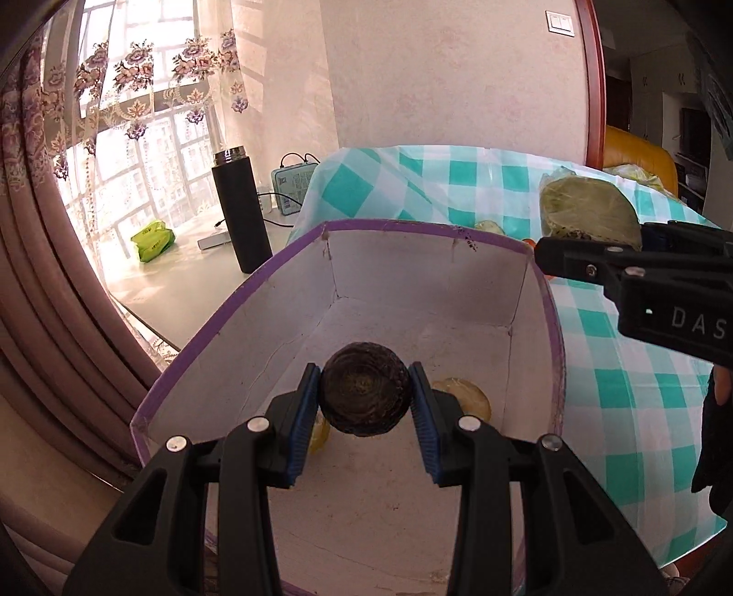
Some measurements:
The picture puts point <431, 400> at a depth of 8.9 cm.
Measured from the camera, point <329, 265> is 36.0 cm away.
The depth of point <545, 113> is 60.9 cm.
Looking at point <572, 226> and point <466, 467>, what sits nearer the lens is point <466, 467>.
